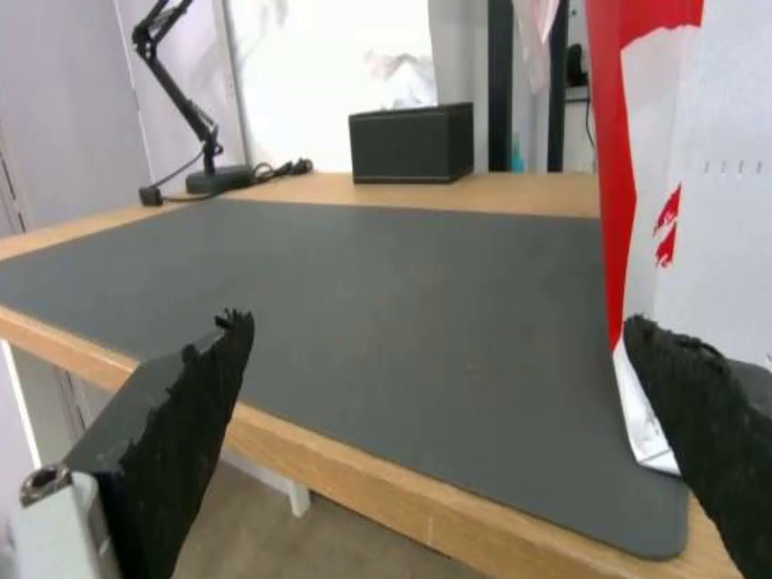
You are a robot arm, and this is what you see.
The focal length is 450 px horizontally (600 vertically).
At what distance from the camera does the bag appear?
0.170 metres
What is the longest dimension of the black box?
0.225 metres
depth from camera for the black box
0.781 metres
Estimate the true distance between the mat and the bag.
0.273 metres
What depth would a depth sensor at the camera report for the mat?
0.395 metres
